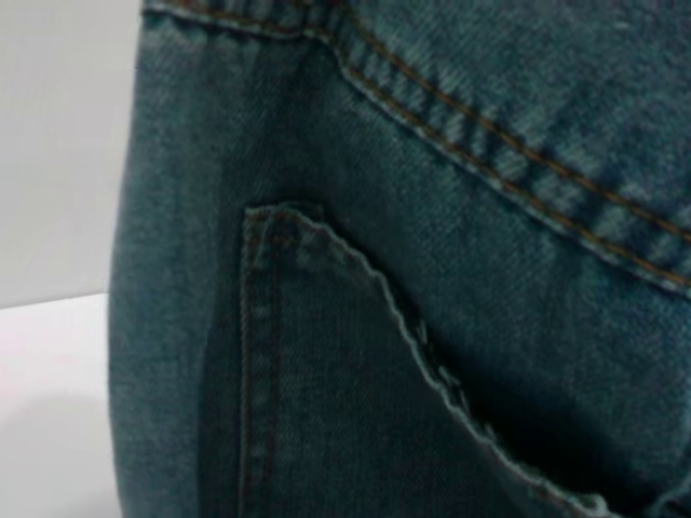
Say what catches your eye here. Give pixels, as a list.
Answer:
- stitched pocket (325, 378)

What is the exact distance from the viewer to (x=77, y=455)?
29.1 centimetres

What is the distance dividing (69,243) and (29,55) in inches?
4.41

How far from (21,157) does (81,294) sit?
0.105m

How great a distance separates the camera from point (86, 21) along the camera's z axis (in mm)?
311

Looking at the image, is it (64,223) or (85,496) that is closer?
(85,496)

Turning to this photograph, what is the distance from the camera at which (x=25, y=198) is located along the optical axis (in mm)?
341

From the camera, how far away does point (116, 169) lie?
1.211 feet

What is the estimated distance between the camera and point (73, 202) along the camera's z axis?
14.27 inches

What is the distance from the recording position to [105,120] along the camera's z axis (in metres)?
0.347

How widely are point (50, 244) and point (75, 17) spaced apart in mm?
126

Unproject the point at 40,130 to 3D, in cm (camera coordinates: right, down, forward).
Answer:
(-14.6, -6.5, 32.6)

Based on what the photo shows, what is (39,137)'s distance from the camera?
1.075 ft

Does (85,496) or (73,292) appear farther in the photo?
(73,292)

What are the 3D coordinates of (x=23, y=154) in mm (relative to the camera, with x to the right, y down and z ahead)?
(-155, -53, 327)

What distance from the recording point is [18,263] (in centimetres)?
36.0
